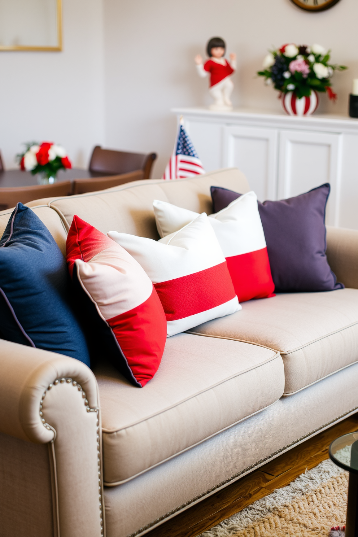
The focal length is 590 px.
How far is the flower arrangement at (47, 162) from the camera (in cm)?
314.8
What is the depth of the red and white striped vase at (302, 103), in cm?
366.2
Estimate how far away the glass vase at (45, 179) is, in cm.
323.0
